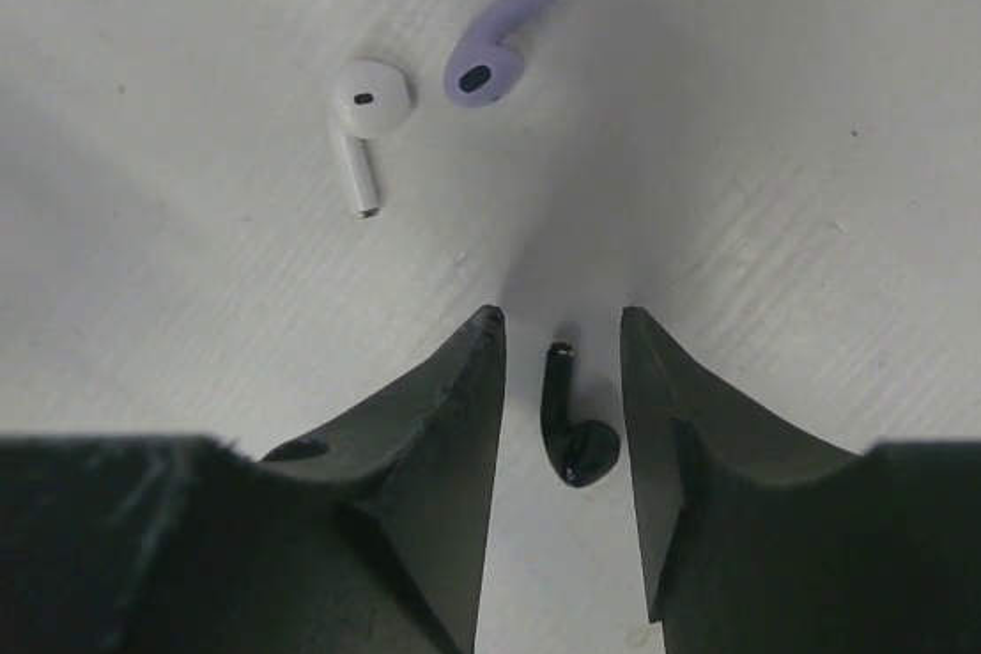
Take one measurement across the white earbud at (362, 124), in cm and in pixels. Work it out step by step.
Physical size ≈ 2.7 cm
Opposite edges: (343, 186), (382, 64)
Apparent size = √((382 - 343)² + (186 - 64)²) = 128 px
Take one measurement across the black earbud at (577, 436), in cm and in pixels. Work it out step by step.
Physical size ≈ 2.8 cm
Opposite edges: (545, 373), (599, 478)
Apparent size = √((599 - 545)² + (478 - 373)²) = 118 px
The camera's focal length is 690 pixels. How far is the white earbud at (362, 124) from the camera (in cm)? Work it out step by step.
Distance = focal length · physical size / apparent size = 690 · 2.7 / 128 = 14.6 cm
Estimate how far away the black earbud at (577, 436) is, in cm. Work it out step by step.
Distance = focal length · physical size / apparent size = 690 · 2.8 / 118 = 16.4 cm
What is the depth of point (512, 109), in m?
0.15
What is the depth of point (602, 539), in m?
0.17
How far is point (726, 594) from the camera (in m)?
0.06
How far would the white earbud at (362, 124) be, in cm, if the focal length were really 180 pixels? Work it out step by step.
Distance = focal length · physical size / apparent size = 180 · 2.7 / 128 = 3.8 cm
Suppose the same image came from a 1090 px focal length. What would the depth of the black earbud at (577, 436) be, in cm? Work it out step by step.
Distance = focal length · physical size / apparent size = 1090 · 2.8 / 118 = 25.9 cm
